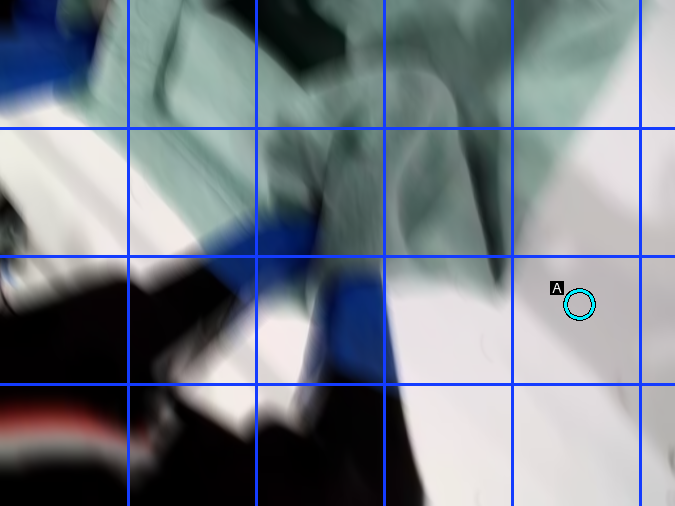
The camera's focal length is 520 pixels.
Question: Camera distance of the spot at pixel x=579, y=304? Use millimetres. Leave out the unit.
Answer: 174

